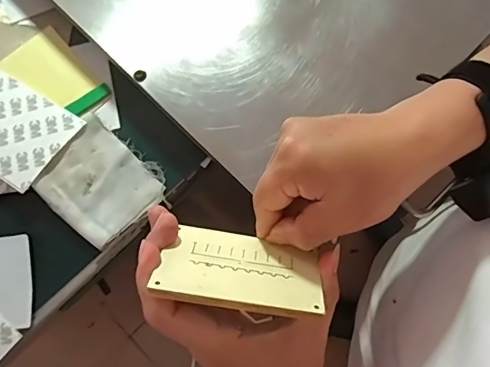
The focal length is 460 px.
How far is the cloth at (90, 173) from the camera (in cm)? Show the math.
Opposite edges: (61, 150), (133, 222)
Physical size ≈ 9.0 cm
Size in the image = sqrt((133 - 61)^2 + (222 - 150)^2) = 102 px
Distance from the camera = focal length * physical size / size in the image = 460 * 9.0 / 102 = 40.6 cm
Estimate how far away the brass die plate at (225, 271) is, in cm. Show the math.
Opposite edges: (149, 278), (325, 307)
Physical size ≈ 11.2 cm
Size in the image = sqrt((325 - 149)^2 + (307 - 278)^2) = 178 px
Distance from the camera = focal length * physical size / size in the image = 460 * 11.2 / 178 = 28.9 cm
